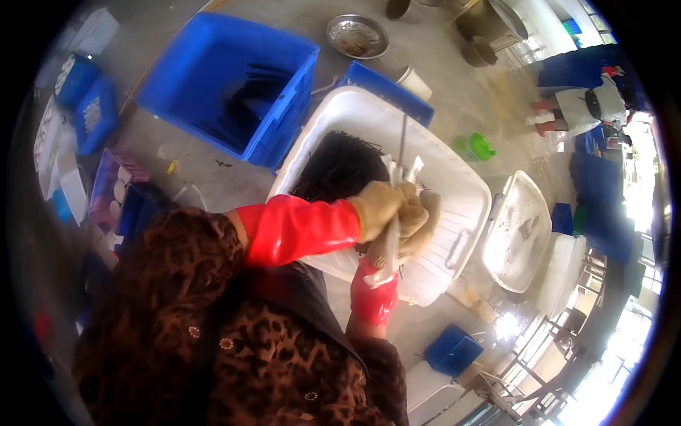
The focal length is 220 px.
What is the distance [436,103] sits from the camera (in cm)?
124.2

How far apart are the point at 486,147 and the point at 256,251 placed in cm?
135.9

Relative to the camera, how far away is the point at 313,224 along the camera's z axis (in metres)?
0.295

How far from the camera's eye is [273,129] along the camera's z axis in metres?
0.679

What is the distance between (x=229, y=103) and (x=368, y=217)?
2.414 ft

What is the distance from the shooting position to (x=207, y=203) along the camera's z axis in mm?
1120

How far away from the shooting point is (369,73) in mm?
923

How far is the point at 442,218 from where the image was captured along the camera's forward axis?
2.892 ft

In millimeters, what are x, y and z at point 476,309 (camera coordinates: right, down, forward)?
(1217, 769, 1495)

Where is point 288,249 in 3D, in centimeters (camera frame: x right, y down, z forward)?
(-6.4, 3.8, 28.8)

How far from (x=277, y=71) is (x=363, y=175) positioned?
55.1 cm

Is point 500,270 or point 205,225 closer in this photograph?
point 205,225

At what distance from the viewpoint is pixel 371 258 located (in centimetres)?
37.1

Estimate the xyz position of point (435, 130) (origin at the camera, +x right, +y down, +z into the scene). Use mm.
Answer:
(676, -622, 1290)

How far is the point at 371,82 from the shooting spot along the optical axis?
1.025 m

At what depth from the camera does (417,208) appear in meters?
0.333

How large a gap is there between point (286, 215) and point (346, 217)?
0.277 ft

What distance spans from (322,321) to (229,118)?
2.542 feet

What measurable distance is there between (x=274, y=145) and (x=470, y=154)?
3.969ft
